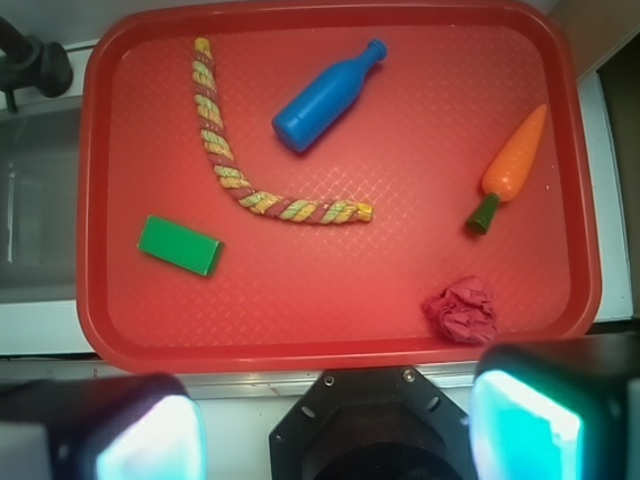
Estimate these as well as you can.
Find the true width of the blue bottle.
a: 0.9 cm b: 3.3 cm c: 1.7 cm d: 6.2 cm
b
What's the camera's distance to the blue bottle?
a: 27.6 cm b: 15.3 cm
a
